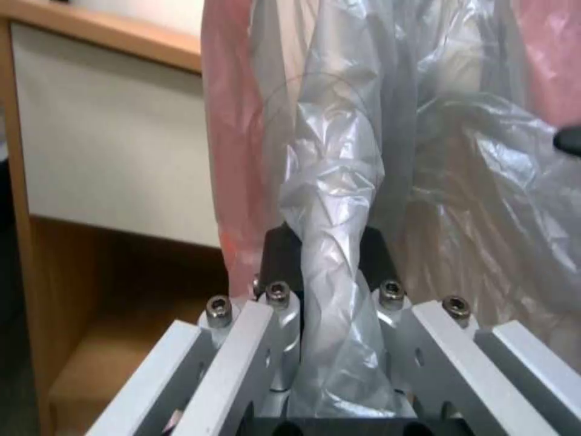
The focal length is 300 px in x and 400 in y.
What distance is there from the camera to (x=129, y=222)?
1.083ft

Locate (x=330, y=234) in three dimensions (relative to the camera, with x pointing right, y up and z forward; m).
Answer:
(0.013, -0.004, 0.101)

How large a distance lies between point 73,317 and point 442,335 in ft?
1.703

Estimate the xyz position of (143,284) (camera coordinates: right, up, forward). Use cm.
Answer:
(-29.9, -10.2, 59.6)

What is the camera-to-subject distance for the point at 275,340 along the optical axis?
8.9 cm

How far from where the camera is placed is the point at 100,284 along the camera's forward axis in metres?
0.515

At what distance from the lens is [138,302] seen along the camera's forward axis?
0.558 meters

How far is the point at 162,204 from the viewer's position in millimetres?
328

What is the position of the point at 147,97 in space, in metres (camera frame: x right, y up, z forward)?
(-0.141, 0.089, 0.291)

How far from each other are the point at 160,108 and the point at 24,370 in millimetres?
426

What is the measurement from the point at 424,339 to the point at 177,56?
27.1 centimetres

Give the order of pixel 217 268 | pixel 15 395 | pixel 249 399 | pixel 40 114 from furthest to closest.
1. pixel 217 268
2. pixel 15 395
3. pixel 40 114
4. pixel 249 399

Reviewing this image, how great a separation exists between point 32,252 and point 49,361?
0.135 meters

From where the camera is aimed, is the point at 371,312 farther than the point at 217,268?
No

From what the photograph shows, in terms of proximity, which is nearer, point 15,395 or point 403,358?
point 403,358

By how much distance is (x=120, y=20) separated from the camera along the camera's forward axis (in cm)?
27.6

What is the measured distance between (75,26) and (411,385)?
0.321 meters

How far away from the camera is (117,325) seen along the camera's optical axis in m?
0.509

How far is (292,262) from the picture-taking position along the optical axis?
4.38 inches

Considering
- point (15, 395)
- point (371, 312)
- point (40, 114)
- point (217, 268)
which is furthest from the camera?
point (217, 268)

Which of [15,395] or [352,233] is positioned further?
[15,395]

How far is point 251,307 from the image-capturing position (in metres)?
0.088

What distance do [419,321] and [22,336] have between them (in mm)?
652
